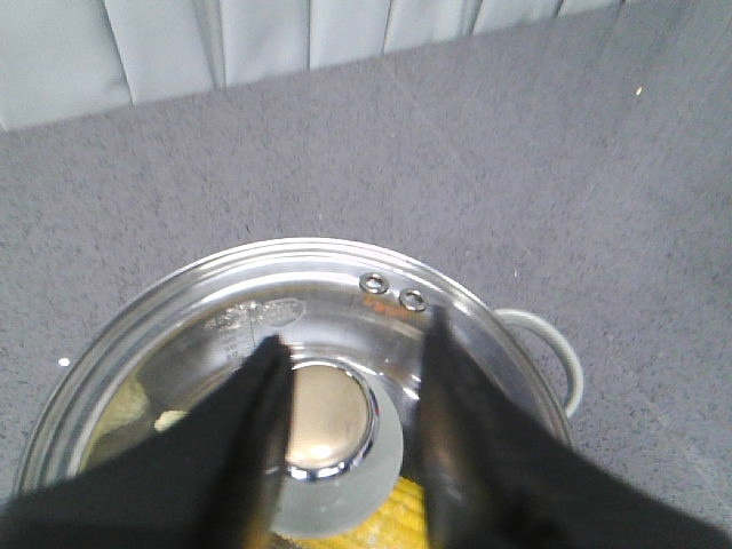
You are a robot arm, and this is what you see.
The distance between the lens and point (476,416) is nine centimetres.
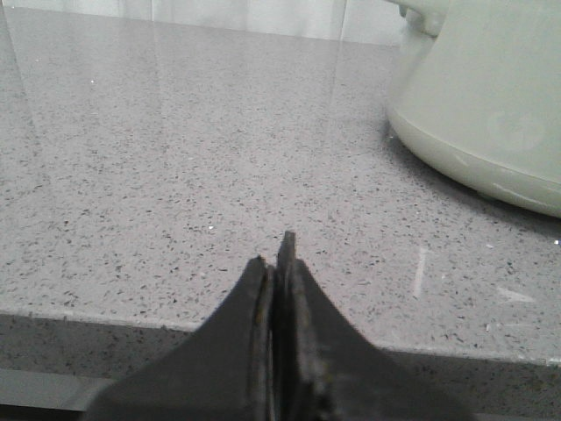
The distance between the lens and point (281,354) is ten centimetres.
